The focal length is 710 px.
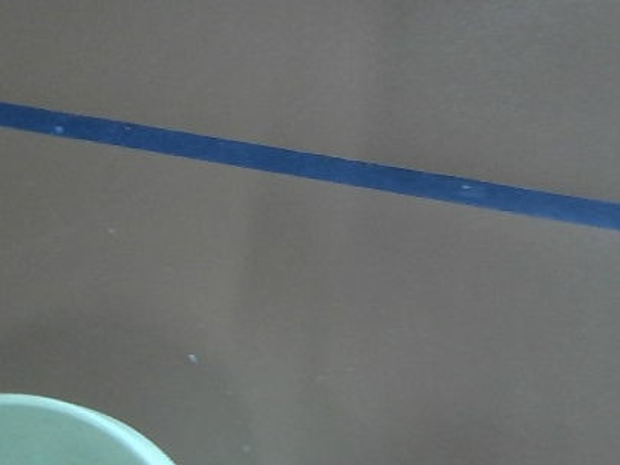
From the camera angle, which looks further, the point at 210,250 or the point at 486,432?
the point at 210,250

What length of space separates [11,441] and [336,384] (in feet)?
0.384

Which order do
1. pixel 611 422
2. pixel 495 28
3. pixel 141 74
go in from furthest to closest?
pixel 141 74, pixel 495 28, pixel 611 422

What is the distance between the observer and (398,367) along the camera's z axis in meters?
0.264

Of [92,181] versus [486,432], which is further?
[92,181]

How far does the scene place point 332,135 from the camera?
0.280 metres

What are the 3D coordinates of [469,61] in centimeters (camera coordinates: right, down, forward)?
(6.3, -6.7, 27.5)

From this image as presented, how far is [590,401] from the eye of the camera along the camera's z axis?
0.823 feet

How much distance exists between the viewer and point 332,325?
0.886ft

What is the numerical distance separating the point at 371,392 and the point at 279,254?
63mm

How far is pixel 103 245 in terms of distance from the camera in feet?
0.948

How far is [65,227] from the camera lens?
293mm

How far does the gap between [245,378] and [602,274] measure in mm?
140

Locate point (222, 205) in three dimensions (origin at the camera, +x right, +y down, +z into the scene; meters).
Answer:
(-0.034, -0.010, 0.283)

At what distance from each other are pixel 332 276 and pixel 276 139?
5.9cm

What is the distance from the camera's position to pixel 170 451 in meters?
0.273

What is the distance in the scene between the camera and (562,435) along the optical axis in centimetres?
25.1

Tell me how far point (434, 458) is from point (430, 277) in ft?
0.220

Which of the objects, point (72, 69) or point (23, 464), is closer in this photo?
point (23, 464)

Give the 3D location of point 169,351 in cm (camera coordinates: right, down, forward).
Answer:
(-5.4, 4.6, 27.9)

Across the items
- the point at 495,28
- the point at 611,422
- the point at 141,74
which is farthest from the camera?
the point at 141,74

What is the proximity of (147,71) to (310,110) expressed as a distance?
69mm

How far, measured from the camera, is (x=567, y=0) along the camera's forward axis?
0.272 meters
